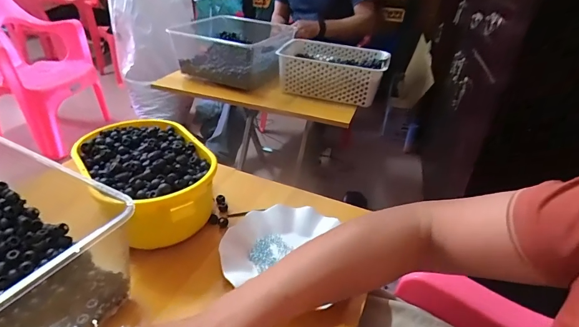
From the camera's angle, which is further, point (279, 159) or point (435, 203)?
point (279, 159)

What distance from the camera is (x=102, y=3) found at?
2111 mm

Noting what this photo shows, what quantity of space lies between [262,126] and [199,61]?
0.95 meters

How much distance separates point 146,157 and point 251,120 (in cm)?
89.4

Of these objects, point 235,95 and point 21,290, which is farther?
point 235,95

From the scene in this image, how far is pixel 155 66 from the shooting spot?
5.516ft

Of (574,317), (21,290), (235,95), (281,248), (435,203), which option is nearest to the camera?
(574,317)

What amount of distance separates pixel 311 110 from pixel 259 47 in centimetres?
27.6

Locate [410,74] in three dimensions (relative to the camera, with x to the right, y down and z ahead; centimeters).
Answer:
(63.0, -45.9, 181.9)

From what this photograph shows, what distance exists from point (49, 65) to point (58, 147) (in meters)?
0.44

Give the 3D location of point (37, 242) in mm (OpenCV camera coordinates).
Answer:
(-315, 98, 435)

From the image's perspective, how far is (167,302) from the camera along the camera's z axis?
1.568 ft

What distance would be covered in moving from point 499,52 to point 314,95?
46.6cm

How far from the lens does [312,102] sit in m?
1.00

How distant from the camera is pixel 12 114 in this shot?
1744mm

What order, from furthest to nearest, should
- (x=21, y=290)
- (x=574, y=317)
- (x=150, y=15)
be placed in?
(x=150, y=15), (x=21, y=290), (x=574, y=317)

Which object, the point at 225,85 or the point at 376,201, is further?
the point at 376,201

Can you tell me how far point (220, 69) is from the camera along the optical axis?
1.06 meters

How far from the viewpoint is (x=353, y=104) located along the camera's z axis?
1005mm

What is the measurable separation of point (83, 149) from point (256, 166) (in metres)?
1.15

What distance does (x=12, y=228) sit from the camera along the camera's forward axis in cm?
43.9

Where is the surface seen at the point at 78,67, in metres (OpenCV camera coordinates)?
(-1.033, -0.468, 1.717)

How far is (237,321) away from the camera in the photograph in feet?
1.01
